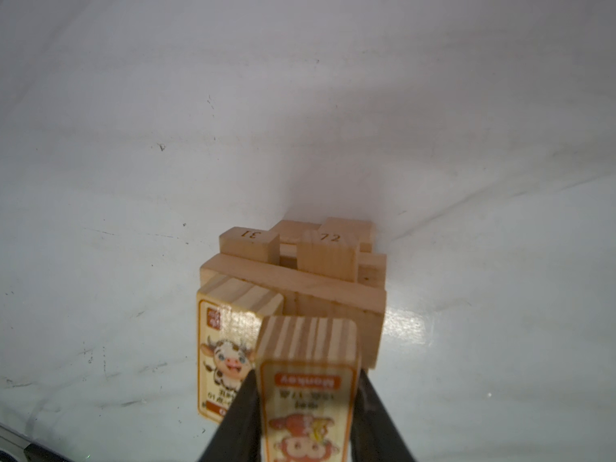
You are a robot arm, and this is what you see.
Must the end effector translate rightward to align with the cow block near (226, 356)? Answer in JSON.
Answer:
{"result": false}
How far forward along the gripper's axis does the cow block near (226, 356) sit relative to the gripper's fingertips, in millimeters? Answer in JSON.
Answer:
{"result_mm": 9}
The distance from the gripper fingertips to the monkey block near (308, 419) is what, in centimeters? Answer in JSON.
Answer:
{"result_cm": 1.3}
